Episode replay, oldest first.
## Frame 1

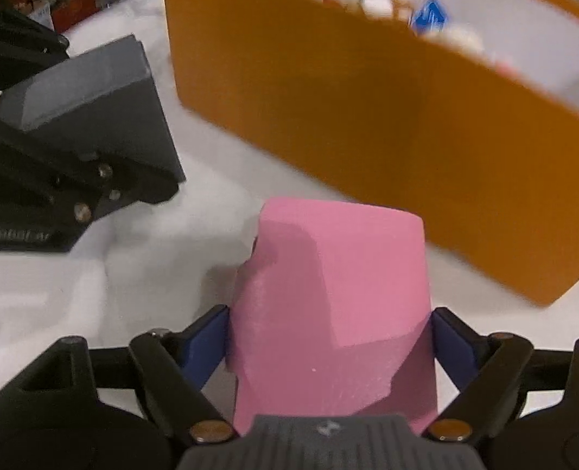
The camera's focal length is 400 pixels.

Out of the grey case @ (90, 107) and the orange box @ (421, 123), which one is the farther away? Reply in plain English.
The orange box is further.
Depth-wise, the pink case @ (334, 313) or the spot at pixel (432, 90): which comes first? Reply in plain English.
Looks like the pink case @ (334, 313).
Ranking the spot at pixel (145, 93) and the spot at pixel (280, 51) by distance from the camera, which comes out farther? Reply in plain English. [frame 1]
I think the spot at pixel (280, 51).
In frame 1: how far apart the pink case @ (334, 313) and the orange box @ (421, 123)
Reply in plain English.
Estimated: 10.0 centimetres.
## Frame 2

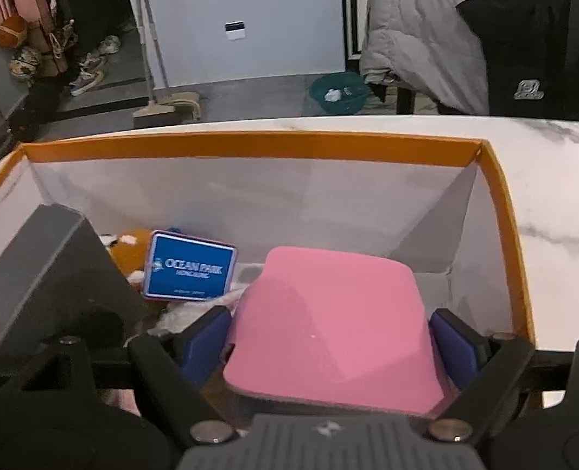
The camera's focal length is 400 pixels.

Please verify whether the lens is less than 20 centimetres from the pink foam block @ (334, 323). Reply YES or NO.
YES
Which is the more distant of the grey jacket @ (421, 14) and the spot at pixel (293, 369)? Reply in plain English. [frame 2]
That's the grey jacket @ (421, 14).
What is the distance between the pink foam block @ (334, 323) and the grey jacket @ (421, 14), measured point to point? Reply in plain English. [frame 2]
Looks like 68.4 centimetres.
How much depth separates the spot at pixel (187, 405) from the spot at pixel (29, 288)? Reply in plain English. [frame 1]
Just about 13.9 centimetres.
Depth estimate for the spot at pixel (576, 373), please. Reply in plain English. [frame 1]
The camera is 6.5 centimetres from the spot at pixel (576, 373).
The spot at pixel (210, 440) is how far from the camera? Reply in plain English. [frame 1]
Approximately 5.7 centimetres.
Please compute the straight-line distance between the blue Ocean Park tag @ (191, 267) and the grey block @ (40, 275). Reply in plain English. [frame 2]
Best guess: 10.7 centimetres.
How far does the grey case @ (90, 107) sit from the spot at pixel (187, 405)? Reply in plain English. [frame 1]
It's about 11.1 centimetres.
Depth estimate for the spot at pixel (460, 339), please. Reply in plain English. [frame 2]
10.5 centimetres or so.
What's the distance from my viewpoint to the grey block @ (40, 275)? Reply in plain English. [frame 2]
Roughly 13.0 centimetres.
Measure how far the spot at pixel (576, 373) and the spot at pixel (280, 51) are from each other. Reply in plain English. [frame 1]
19.4 centimetres or so.
